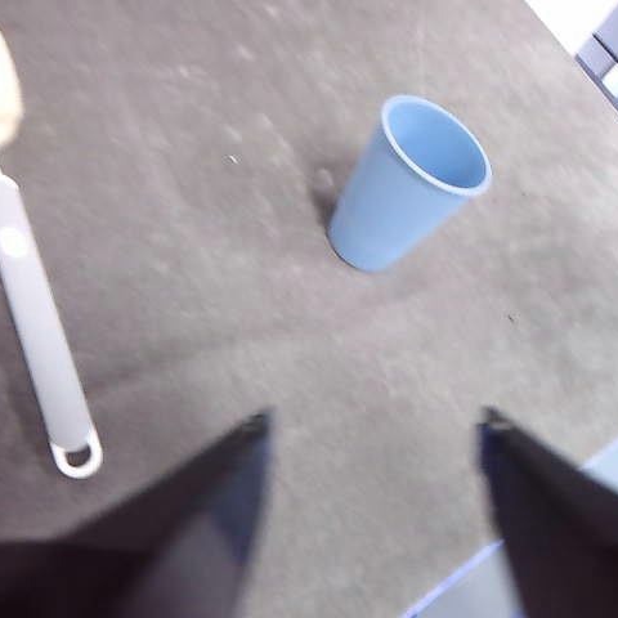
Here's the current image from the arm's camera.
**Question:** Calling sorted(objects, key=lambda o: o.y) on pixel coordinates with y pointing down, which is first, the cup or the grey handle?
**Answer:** the cup

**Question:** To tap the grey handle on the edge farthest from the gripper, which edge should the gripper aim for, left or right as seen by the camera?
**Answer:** left

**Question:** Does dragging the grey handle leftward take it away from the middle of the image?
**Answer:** yes

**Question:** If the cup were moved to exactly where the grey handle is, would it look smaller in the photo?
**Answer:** no

